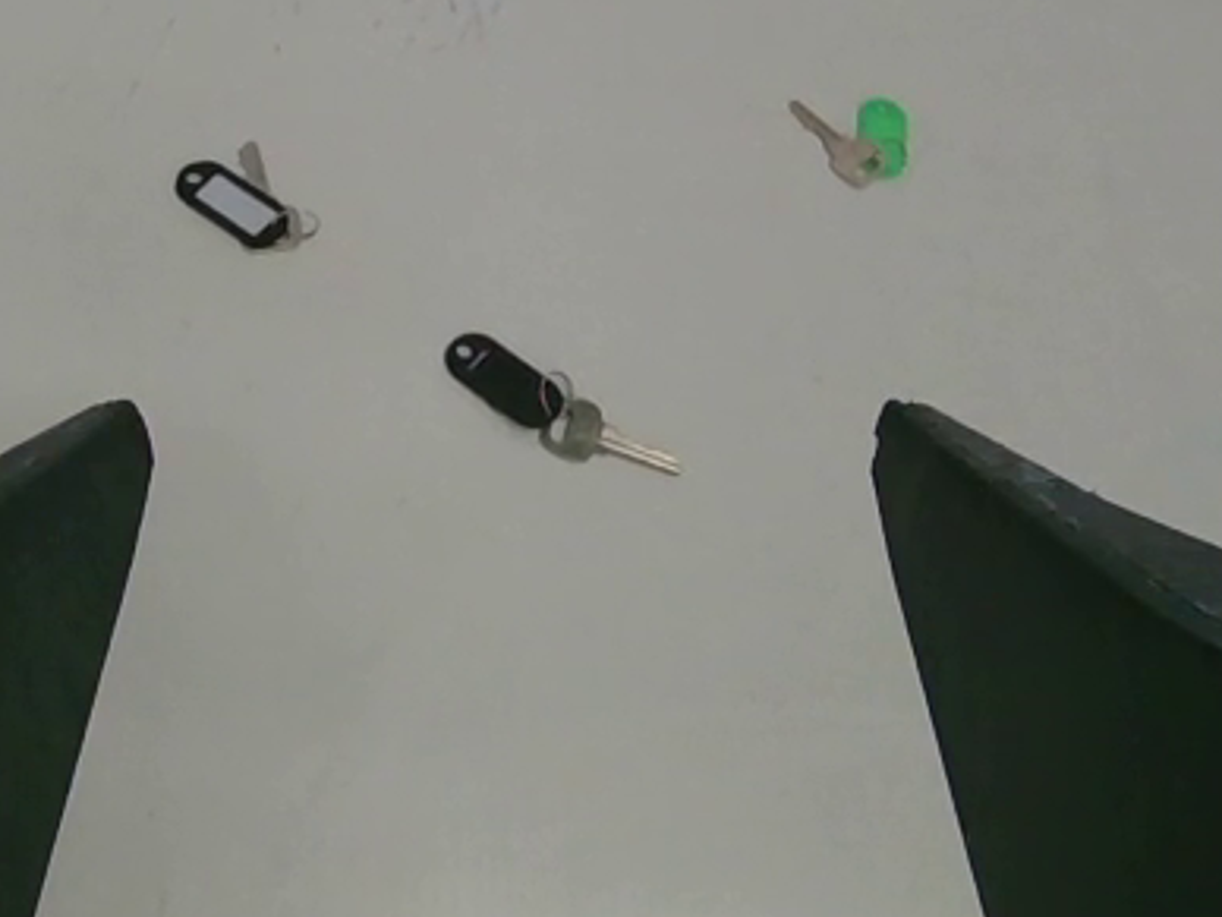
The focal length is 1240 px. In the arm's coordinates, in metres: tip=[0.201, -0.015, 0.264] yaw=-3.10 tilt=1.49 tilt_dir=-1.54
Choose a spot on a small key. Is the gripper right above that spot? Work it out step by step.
Small key: at (587, 436)
Where the gripper would land: (336, 840)
Error right in the picture ~ 0.078 m
Error up in the picture ~ 0.140 m
Picture right, in the arm's axes = (cos(yaw), sin(yaw)) = (cos(-3.10), sin(-3.10)) = (-0.999, -0.042)
Picture up, in the arm's axes = (-sin(yaw), cos(yaw)) = (0.042, -0.999)
Move = error right * picture right + error up * picture up = 0.078 * (-0.999, -0.042) + 0.140 * (0.042, -0.999) = (-0.072, -0.143) m
New position = tip + move = (0.201, -0.015) + (-0.072, -0.143) = (0.129, -0.158) m
Distance to move = sqrt((-0.072)**2 + (-0.143)**2) = 0.160 m
Lined up (within 0.02 m)? 0.160 >= 0.02, so no
